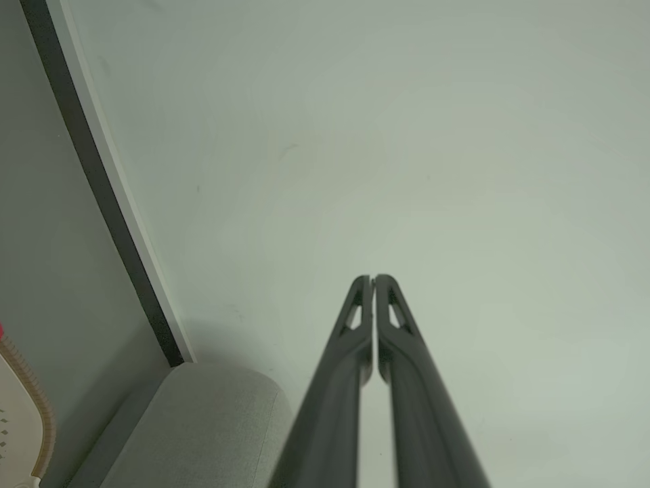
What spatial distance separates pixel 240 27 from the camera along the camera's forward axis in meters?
0.504

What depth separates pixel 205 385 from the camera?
25.96 inches

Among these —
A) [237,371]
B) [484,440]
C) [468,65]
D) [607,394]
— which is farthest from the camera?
[484,440]

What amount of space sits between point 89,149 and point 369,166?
19.14 inches

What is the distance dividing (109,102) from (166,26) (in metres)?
0.161

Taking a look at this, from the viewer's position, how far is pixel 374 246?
2.155 ft

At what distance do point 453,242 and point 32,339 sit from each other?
72.6cm

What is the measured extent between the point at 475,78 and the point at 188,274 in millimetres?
661

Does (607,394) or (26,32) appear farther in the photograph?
(607,394)

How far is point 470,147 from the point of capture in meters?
0.545

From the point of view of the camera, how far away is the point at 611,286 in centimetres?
63.2

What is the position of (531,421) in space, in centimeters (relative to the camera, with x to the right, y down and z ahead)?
(60.3, 52.4, 87.0)

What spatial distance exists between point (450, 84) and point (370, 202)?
0.763 ft

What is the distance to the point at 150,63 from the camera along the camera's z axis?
0.543 m

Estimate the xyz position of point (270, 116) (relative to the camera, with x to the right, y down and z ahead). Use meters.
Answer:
(-0.087, -0.207, 0.561)

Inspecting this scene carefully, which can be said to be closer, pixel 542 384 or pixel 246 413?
pixel 246 413

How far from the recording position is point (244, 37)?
51.0 cm

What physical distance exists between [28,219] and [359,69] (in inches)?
21.71

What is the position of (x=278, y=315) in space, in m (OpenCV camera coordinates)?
(-0.105, 0.165, 0.769)

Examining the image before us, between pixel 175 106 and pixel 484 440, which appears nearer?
pixel 175 106

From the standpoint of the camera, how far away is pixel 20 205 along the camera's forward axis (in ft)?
1.724

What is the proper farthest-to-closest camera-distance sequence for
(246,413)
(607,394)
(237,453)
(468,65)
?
(607,394)
(246,413)
(237,453)
(468,65)

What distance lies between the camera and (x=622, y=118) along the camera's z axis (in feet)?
1.599
